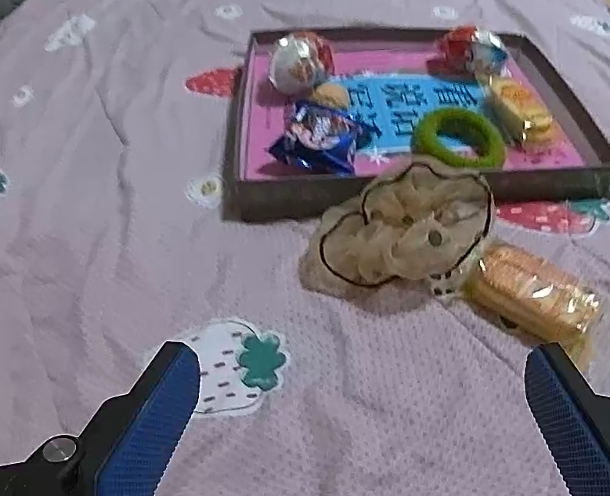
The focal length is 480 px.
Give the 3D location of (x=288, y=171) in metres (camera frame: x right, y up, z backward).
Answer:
(-0.013, 0.058, -0.362)

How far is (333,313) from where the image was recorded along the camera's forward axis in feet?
0.912

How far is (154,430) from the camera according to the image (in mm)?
92

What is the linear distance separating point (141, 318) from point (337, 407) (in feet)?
0.413

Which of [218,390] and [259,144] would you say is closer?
[218,390]

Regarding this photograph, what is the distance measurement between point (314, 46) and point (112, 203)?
22.1cm

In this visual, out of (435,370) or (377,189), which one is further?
(377,189)

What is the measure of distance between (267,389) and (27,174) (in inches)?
10.90

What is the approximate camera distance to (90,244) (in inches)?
12.32

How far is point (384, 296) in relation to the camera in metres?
0.285

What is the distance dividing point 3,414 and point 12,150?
0.822 ft

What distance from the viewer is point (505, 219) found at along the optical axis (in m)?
0.329

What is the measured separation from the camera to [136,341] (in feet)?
0.869

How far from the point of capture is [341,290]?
0.289m

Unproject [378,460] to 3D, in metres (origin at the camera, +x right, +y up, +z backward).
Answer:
(0.033, -0.103, -0.216)

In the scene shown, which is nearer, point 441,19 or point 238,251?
point 238,251

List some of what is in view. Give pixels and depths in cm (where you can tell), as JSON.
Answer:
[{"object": "lilac strawberry-print bedspread", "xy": [60, 229], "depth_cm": 32.1}, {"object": "blue snack packet", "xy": [319, 135], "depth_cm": 35.1}, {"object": "green ring", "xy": [459, 138]}]

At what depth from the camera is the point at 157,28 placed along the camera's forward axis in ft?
1.721
